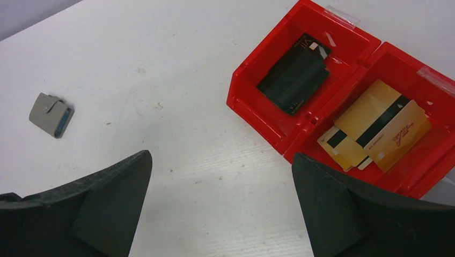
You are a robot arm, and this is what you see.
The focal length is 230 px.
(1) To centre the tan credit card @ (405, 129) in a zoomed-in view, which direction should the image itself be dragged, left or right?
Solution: left
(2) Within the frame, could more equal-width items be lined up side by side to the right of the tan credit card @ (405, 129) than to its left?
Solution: no
